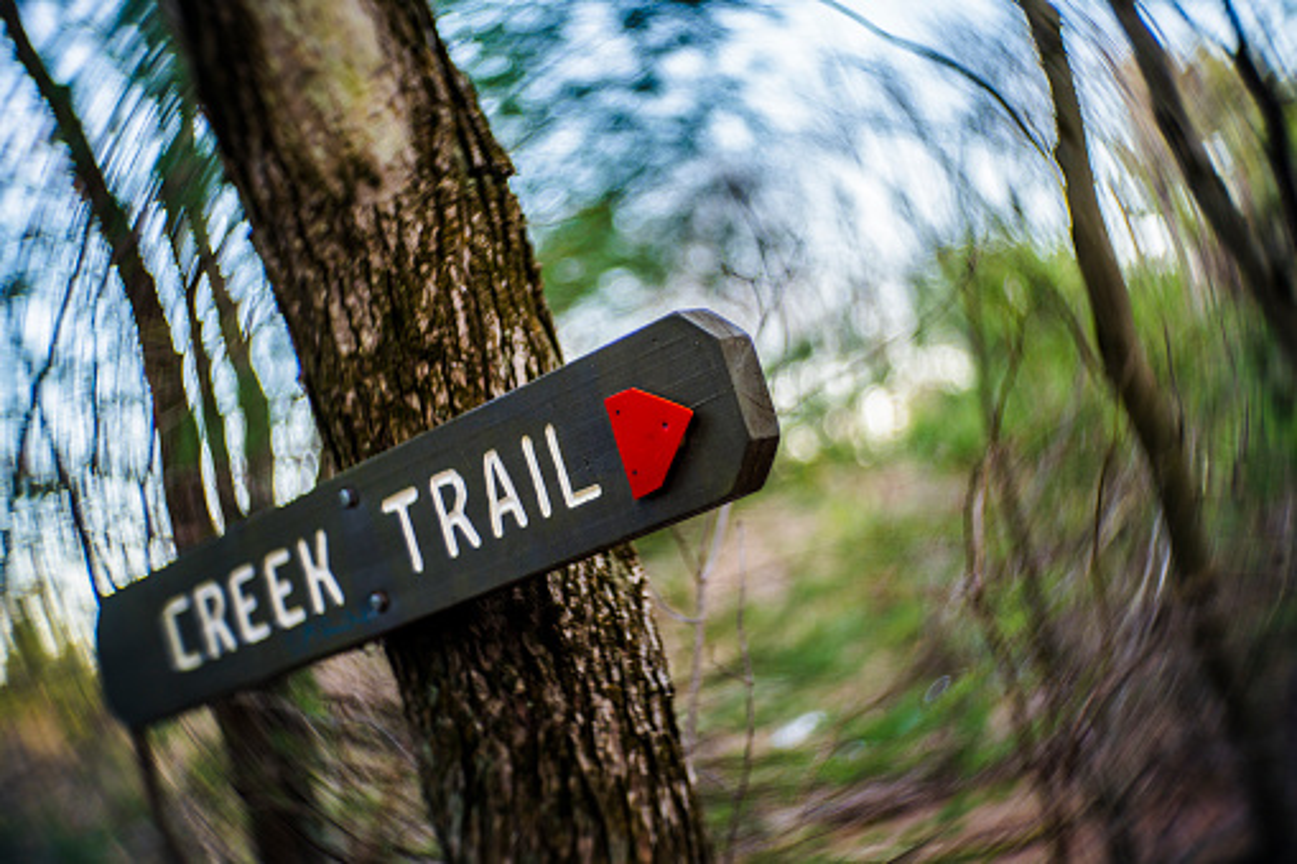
the wooden trail sign @ (449, 516) camera distance = 743 mm
distance from camera to the white painted letter @ (406, 526) = 760 mm
the red triangle camera distance = 663 mm
pixel (587, 661) camera depth = 789 mm
farther object (pixel (1079, 121) | pixel (465, 704)) = Pixel (1079, 121)
range pixel (1079, 121) to the red triangle @ (645, 437) = 560 mm
